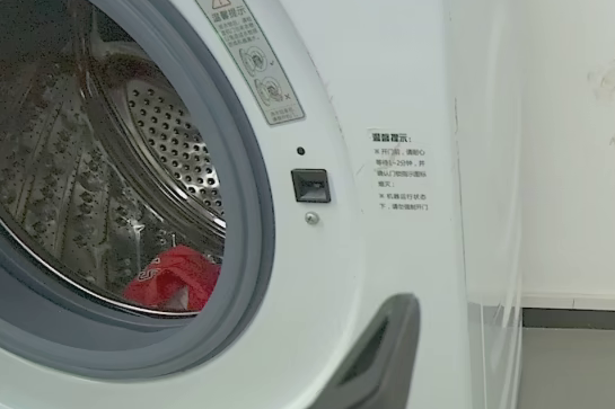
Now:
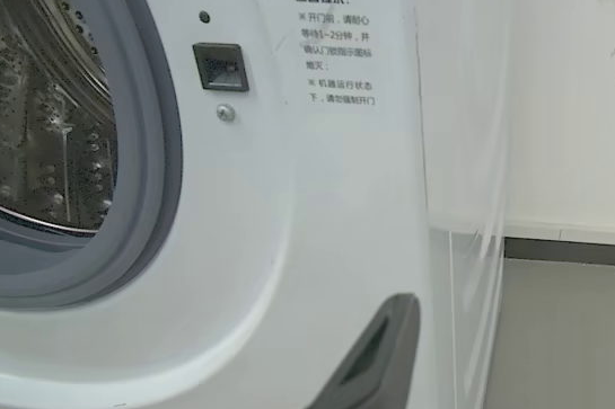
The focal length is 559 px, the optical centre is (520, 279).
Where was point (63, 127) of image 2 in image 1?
[136, 226]
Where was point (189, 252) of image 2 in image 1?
[271, 328]
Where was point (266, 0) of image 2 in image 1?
[351, 141]
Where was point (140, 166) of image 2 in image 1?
[240, 260]
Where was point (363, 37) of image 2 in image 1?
[420, 163]
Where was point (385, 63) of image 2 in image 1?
[436, 180]
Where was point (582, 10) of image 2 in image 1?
[583, 107]
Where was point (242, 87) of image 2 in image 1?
[325, 199]
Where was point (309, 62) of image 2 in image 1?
[380, 182]
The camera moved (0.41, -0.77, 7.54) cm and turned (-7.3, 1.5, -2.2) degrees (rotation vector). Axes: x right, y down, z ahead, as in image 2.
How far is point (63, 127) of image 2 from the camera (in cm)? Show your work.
In image 1: (136, 226)
Lens distortion: too large to triangulate
Estimated depth ~ 62.3 cm
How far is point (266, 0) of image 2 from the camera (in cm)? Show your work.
In image 1: (351, 141)
Lens distortion: small
Corrected for the turn = (351, 141) rotated by (7.3, -1.5, 2.2) degrees = (335, 54)
Shift in x = 335 - 266 = 69 px
Pixels from centre = 335 - 520 = -185 px
Depth = (focal length * move right - pixels from centre * move ahead) / shift = (559 * 0.41 - (-185) * 7.54) / 69 = (229.19 - (-1394.9)) / 69 = 1624.09 / 69 = 23.5 cm
